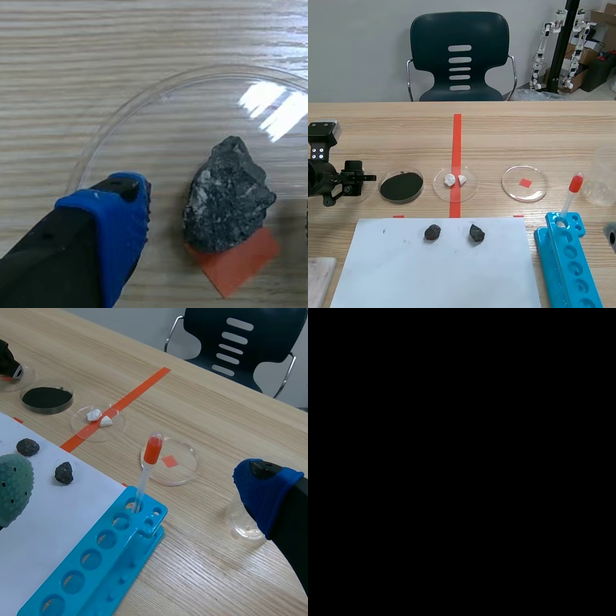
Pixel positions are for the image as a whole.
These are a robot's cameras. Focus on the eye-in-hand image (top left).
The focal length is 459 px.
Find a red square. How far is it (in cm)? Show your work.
Pixel: (235, 264)
Endpoints: (205, 273), (265, 227)
Span in pixels = √((265 − 205)² + (273 − 227)²) = 76 px
Actual span ≈ 2.1 cm
Distance from the camera = focal length × actual span ÷ span in pixels = 459 × 2.1 ÷ 76 = 12.7 cm
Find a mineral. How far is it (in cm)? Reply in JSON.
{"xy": [229, 195], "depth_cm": 11.1}
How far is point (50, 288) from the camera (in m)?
0.092
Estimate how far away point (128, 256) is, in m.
0.129
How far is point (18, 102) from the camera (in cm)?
12.9
